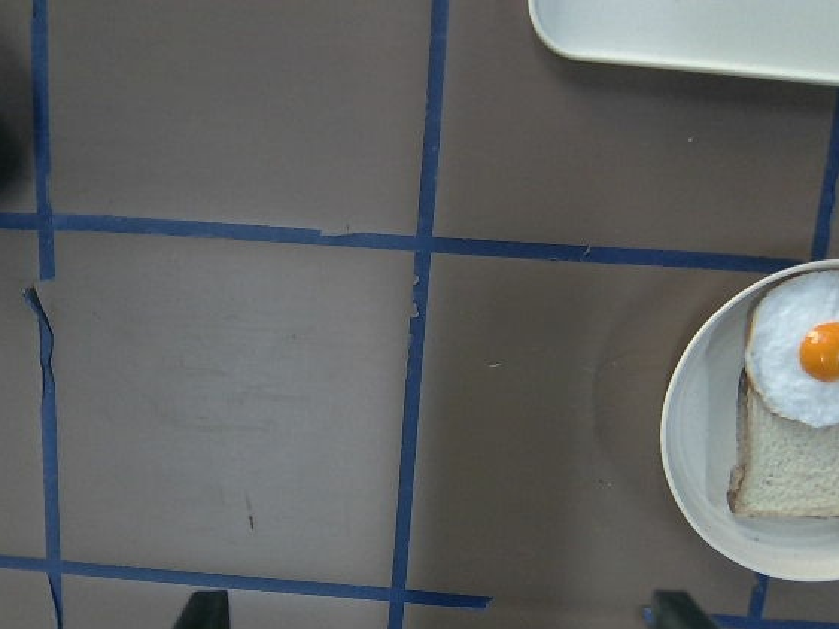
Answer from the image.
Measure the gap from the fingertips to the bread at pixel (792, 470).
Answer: 37.0 cm.
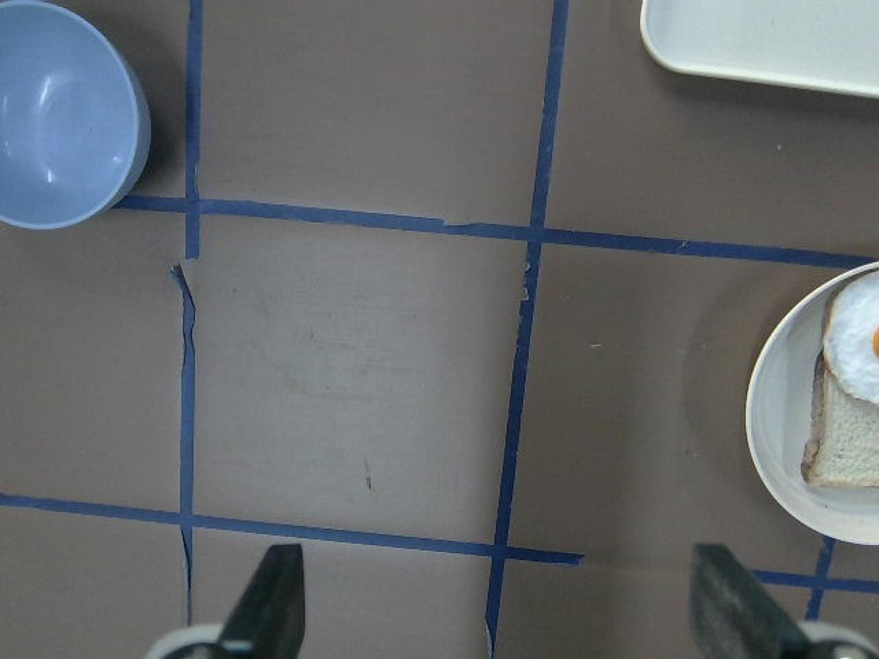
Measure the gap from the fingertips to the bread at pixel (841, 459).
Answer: 38.2 cm.
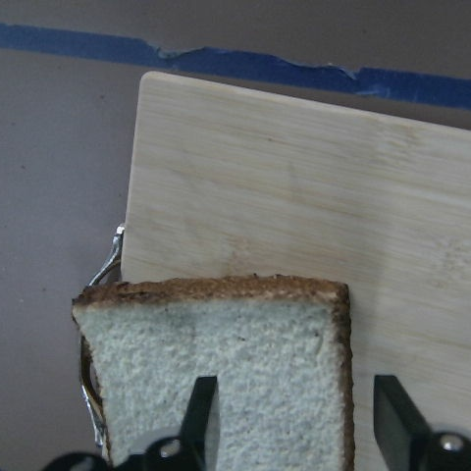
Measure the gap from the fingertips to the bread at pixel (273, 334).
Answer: 2.4 cm.
